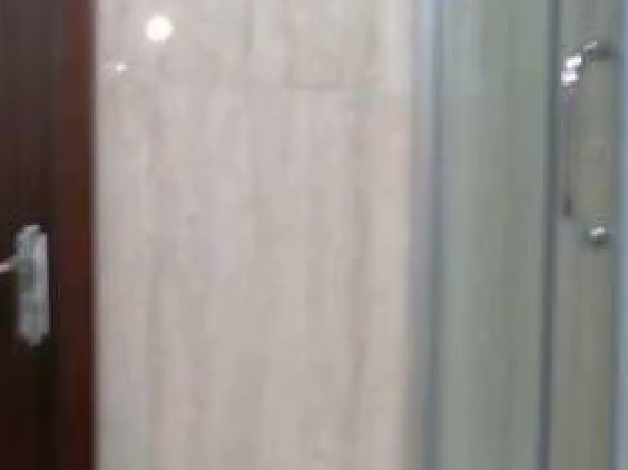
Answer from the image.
(1) Give me the range from the camera to the spot at pixel column 308, row 125. In millimeters, please.
Solution: 1178
(2) Give me the range from the camera to the spot at pixel column 14, row 208. In millimeters, please.
Solution: 1170
(3) Give me the range from the camera to the spot at pixel column 557, row 177. In millimeters, please.
Solution: 822
(4) Give me the range from the camera to the spot at pixel column 335, row 279. In millimeters, please.
Solution: 1183
(5) Give me the range from the camera to the spot at pixel column 194, row 235. In millimeters, please.
Solution: 1136
(6) Give me the range from the camera to the spot at pixel column 143, row 433. In millimeters, please.
Solution: 1114
